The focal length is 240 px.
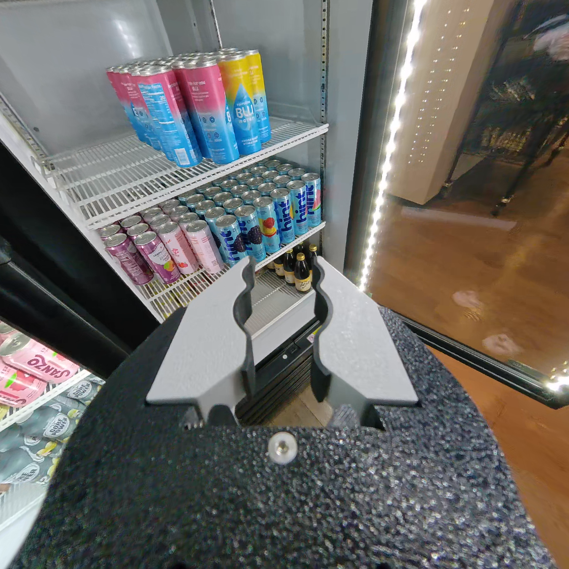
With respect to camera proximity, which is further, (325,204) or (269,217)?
(325,204)

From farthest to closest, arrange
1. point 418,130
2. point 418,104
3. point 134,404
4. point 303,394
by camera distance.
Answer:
point 303,394
point 418,130
point 418,104
point 134,404

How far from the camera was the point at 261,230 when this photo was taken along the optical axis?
0.67m

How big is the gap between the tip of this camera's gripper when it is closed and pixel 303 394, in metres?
1.16

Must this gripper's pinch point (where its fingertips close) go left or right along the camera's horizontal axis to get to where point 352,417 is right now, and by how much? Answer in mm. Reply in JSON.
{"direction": "right", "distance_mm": 17}

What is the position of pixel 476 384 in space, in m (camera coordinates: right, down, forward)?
(0.897, 0.466, 1.112)

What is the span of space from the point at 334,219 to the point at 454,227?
133.2 cm

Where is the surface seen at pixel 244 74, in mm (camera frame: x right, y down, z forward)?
(-73, -378, 430)

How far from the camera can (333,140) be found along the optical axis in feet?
2.06

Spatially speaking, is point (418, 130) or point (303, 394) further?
point (303, 394)

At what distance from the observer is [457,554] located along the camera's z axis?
38 millimetres

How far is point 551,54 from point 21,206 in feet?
6.19

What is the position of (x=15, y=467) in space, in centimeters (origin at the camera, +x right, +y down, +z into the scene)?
(-62.1, 42.3, 55.2)

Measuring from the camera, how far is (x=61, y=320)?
1.039ft

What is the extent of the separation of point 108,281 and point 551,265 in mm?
2210

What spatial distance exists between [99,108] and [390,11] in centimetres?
79.1

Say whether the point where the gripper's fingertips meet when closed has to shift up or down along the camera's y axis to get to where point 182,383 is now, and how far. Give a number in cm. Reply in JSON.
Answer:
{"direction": "down", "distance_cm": 4.2}

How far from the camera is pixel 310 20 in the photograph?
513 millimetres

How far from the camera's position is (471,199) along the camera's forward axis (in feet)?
5.29

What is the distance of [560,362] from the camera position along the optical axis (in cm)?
109.7

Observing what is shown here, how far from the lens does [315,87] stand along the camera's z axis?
0.59 m

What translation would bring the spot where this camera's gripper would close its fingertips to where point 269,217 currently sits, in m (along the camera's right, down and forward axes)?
(-0.040, -0.166, 0.492)

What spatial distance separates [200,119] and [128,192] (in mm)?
198

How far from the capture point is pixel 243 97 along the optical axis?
44.7cm

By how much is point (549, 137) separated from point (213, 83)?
70.75 inches

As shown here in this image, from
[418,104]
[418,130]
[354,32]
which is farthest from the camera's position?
[418,130]

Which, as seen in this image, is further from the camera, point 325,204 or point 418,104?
point 418,104
